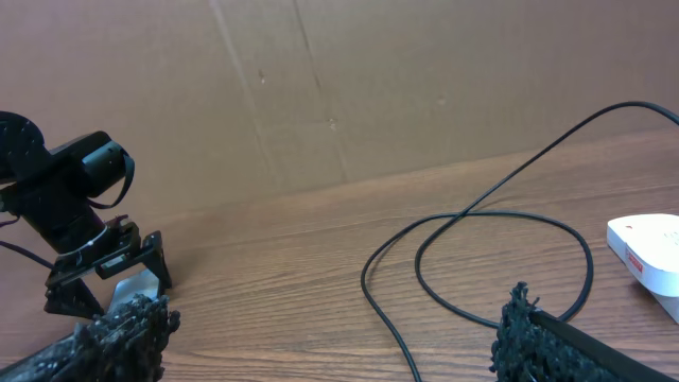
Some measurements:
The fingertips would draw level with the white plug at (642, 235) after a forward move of 182mm.
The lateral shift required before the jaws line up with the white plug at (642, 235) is 263mm to the right.
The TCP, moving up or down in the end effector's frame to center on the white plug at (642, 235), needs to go 87mm down.
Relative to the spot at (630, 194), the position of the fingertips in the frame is lower.
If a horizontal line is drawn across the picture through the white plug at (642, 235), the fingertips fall below it.
